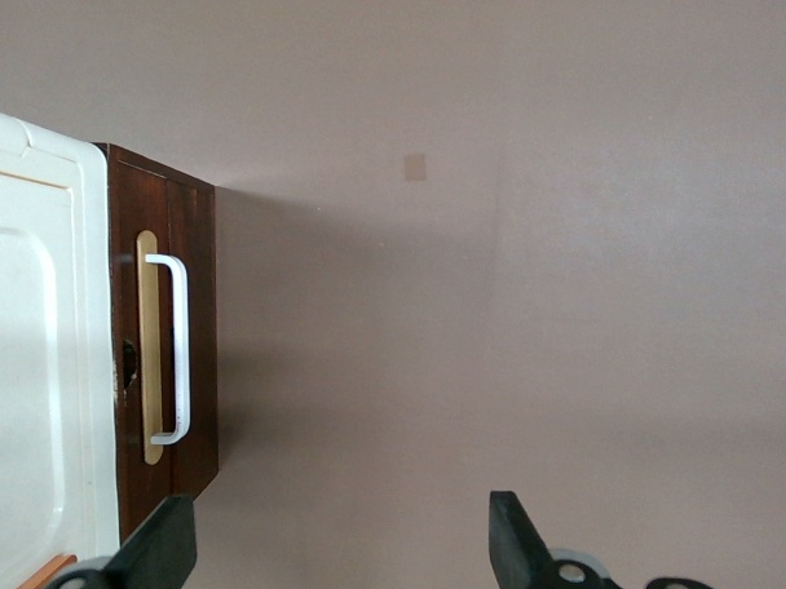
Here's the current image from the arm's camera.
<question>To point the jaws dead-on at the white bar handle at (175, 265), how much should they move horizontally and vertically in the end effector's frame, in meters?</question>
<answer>0.161 meters to the left / 0.051 meters up</answer>
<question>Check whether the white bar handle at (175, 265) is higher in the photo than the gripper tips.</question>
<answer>yes</answer>
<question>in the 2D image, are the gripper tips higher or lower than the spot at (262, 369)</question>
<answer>lower</answer>
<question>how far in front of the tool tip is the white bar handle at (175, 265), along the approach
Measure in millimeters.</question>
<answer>285 millimeters</answer>
